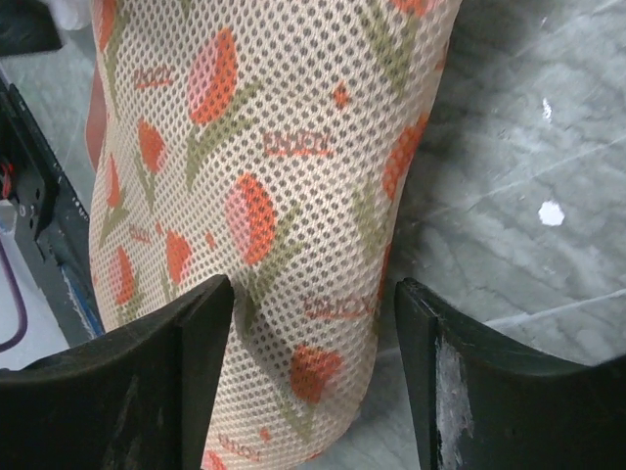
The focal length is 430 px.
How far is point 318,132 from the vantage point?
0.118 m

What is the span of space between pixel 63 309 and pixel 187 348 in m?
0.320

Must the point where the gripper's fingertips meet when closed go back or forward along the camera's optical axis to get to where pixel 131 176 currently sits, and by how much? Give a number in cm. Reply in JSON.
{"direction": "forward", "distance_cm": 3.2}

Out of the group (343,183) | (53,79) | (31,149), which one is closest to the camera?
(343,183)

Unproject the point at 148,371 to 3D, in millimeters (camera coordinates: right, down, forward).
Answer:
(-31, 26, 81)

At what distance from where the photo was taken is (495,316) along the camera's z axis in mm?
137

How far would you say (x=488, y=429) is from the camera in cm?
6.0

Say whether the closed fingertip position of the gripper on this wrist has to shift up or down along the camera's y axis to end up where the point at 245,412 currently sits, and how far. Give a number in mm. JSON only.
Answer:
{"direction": "down", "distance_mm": 46}

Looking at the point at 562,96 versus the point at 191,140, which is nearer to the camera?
the point at 562,96

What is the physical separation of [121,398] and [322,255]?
6.8 cm

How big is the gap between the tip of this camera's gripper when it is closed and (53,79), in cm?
29.5

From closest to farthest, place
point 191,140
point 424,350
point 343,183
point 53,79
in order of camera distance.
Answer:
point 424,350 → point 343,183 → point 191,140 → point 53,79

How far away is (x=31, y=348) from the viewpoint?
436mm

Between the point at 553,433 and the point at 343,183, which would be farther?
the point at 343,183

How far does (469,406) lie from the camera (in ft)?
0.221

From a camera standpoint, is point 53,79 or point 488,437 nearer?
point 488,437

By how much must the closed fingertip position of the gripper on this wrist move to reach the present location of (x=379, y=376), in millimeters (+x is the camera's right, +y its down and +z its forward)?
(27, 39, 22)

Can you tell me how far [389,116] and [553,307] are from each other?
0.077 m

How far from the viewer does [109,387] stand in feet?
0.218

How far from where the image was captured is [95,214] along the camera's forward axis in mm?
225

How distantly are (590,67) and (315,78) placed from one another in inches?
2.94

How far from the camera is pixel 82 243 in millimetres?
330

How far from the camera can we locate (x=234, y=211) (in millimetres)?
137

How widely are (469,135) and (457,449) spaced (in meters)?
0.096

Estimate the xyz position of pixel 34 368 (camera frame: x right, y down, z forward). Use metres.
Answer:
(-0.046, 0.022, 0.072)

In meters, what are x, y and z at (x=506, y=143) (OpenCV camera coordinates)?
(0.059, -0.028, 0.128)

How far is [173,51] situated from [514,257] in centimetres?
12.8
